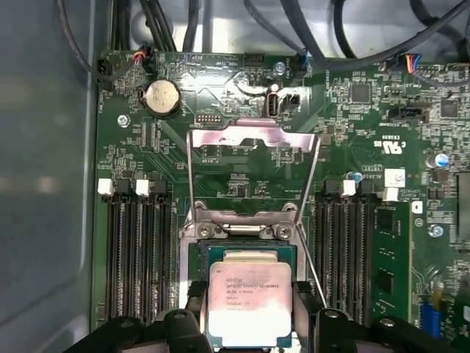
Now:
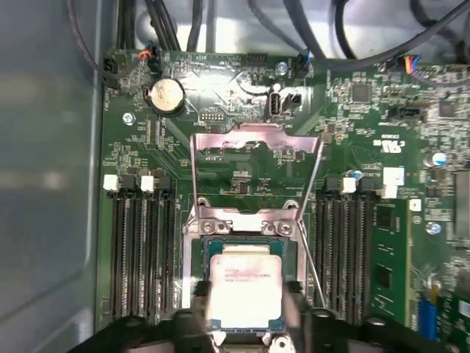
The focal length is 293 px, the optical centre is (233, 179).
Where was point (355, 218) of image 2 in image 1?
[355, 221]
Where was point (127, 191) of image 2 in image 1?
[122, 195]
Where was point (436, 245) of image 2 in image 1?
[439, 249]
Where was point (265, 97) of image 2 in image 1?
[263, 98]
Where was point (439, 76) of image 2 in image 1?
[441, 75]
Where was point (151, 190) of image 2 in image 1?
[147, 194]
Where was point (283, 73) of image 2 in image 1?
[281, 73]
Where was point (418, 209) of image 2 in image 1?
[420, 211]
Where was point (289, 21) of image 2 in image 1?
[287, 21]
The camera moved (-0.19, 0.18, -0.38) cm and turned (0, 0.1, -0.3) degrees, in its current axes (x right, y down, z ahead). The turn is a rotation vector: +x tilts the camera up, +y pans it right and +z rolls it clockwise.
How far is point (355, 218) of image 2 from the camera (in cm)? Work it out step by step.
In image 1: (355, 221)
Lens distortion: small
Corrected for the turn = (355, 221) rotated by (0, -0.1, 0.3) degrees = (354, 222)
Shift in y = 222 - 218 = 4 px, too small to triangulate
Depth by eye ≈ 17.9 cm
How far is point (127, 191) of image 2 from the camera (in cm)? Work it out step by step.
In image 1: (122, 195)
Lens distortion: small
Corrected for the turn = (122, 195) rotated by (0, -0.1, 0.3) degrees = (121, 194)
Shift in x = 121 - 127 = -6 px, too small to triangulate
Depth by eye ≈ 16.7 cm
